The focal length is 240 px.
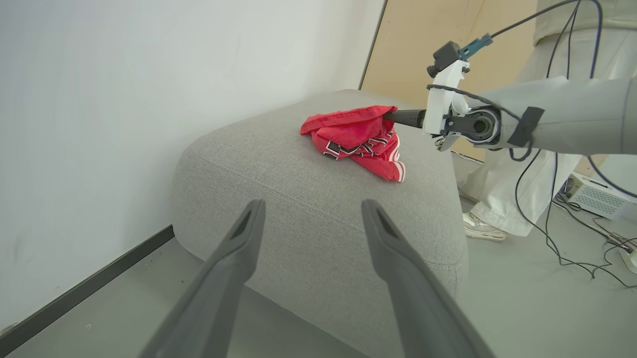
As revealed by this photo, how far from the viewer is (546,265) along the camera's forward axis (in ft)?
3.077

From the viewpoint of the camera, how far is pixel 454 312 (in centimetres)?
6.0

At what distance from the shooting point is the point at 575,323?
0.706 meters

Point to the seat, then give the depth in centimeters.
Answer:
(278,164), 42.0 centimeters

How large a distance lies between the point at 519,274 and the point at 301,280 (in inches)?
35.86

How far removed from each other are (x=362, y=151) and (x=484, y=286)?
27.33 inches

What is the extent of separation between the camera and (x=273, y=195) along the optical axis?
389 mm

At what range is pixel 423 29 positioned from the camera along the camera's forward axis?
5.052 feet

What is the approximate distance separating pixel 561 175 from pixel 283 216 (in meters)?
0.960

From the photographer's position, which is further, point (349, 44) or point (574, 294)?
point (349, 44)

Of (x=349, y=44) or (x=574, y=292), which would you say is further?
(x=349, y=44)

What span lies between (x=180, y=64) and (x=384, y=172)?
1.466ft

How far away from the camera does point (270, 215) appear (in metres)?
0.387

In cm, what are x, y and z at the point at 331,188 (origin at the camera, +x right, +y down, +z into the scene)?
(2.1, 2.6, 39.7)

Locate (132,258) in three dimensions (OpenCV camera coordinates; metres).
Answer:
(-0.436, 0.202, 0.559)

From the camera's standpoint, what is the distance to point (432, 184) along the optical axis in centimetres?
47.2

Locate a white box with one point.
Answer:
(594, 199)

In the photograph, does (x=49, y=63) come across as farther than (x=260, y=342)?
No

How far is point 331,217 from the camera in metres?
0.370
